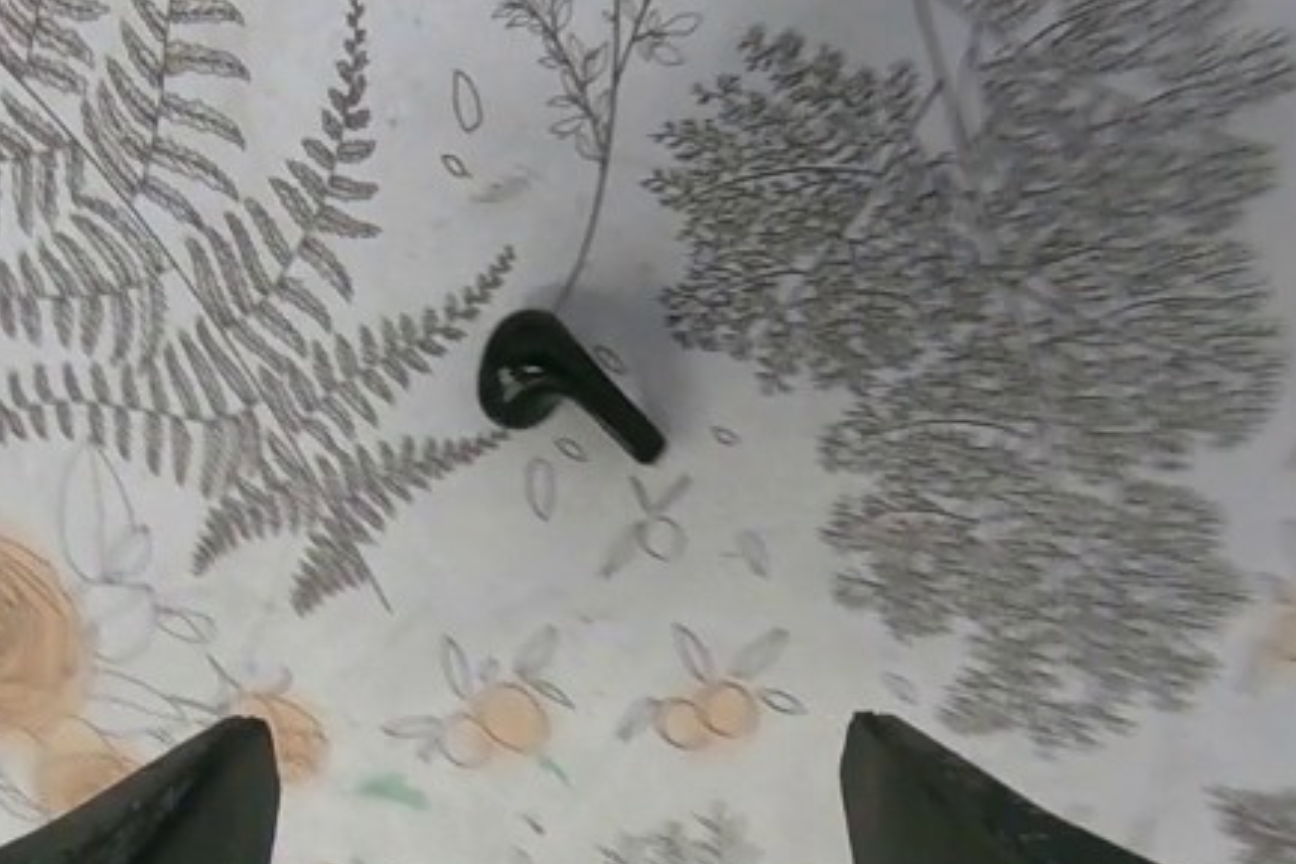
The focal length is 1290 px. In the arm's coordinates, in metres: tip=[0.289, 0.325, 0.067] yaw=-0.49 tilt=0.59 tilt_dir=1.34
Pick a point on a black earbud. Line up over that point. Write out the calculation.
Black earbud: pixel (537, 364)
Where the gripper would land: (629, 576)
Gap right in the image ~ -0.013 m
Gap up in the image ~ 0.036 m
Image right, in the arm's axes = (cos(yaw), sin(yaw)) = (cos(-0.49), sin(-0.49)) = (0.882, -0.471)
Image up, in the arm's axes = (-sin(yaw), cos(yaw)) = (0.471, 0.882)
Move = gap right * image right + gap up * image up = -0.013 * (0.882, -0.471) + 0.036 * (0.471, 0.882) = (0.005, 0.038) m
Target = tip + move = (0.289, 0.325) + (0.005, 0.038) = (0.294, 0.363) m
Distance to move = sqrt(0.005**2 + 0.038**2) = 0.038 m
Already lined up (within 0.02 m)? 0.038 >= 0.02, so no
